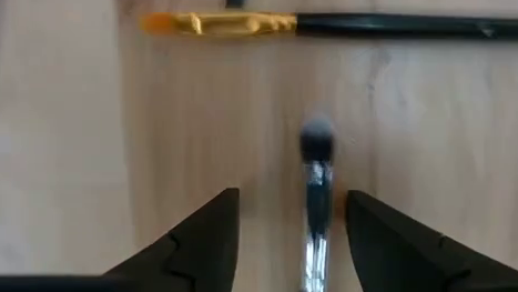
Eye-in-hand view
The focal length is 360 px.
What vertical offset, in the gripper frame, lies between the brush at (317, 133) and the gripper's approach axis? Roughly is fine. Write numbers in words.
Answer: Up: two centimetres.
